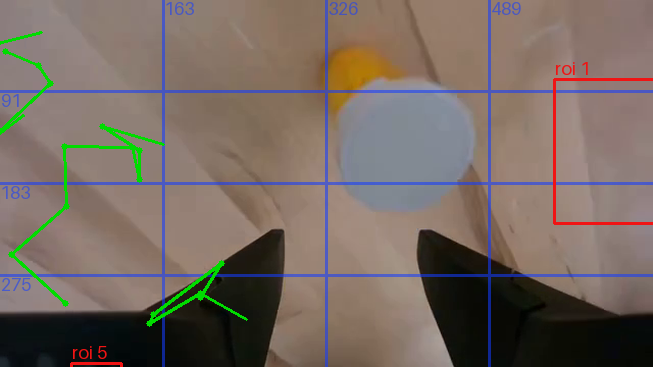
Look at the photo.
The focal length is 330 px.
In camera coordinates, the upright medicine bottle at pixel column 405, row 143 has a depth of 6 cm.
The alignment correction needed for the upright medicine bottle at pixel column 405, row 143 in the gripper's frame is 0 cm right and 4 cm up.
